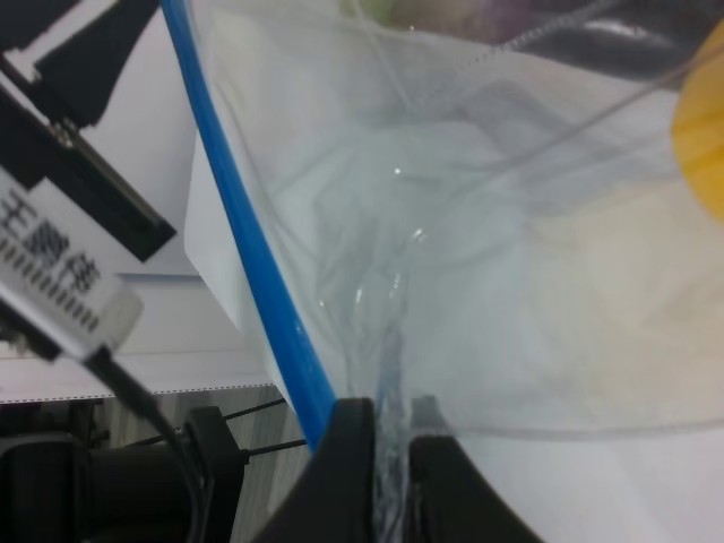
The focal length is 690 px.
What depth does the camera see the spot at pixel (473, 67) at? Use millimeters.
353 mm.
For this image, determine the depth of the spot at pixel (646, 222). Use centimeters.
28.0 cm.
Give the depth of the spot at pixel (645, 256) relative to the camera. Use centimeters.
28.0 cm.
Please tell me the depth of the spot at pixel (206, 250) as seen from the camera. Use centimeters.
77.8 cm.
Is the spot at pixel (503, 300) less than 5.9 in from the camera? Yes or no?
No.
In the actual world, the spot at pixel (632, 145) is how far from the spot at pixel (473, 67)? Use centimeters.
10.0 cm.
